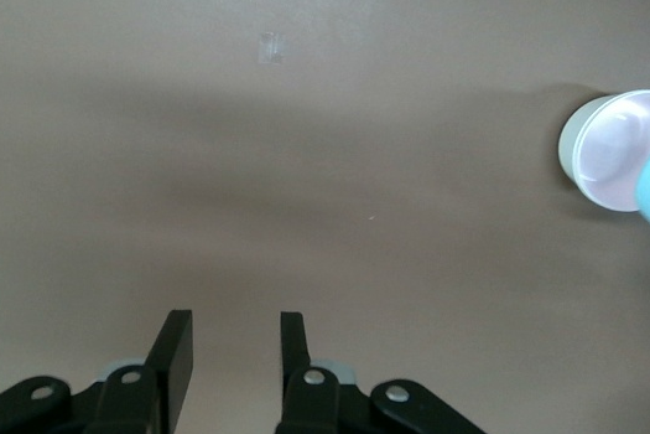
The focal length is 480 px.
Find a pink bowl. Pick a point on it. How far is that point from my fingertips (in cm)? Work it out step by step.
Where the fingertips would meet: pixel (235, 338), depth ≈ 16.4 cm
Pink bowl: pixel (612, 155), depth ≈ 48.1 cm
Forward = object depth - fingertip depth = 48.1 - 16.4 = 31.7 cm
Right of the fingertips ≈ 36.2 cm
Down from the fingertips ≈ -6.3 cm
Straight-line distance = √(forward² + right² + down²) = √(31.7² + 36.2² + (-6.3)²) = 48.5 cm
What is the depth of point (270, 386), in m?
0.57
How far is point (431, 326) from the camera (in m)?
0.55
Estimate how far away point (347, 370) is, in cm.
55.7
